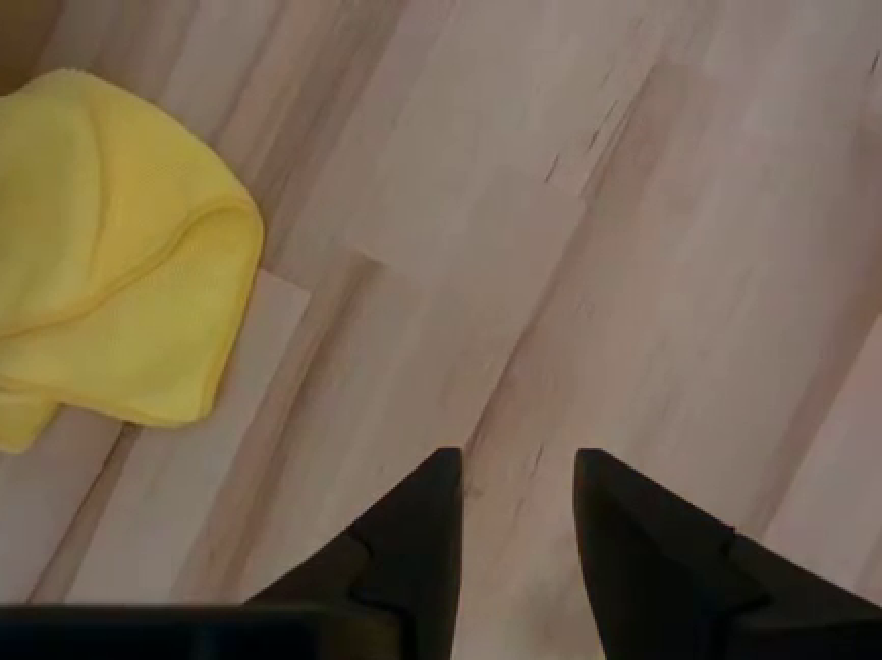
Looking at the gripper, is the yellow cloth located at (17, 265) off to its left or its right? Left.
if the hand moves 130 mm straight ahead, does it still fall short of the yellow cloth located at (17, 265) Yes.
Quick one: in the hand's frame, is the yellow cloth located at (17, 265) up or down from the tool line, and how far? Up by 4 mm.
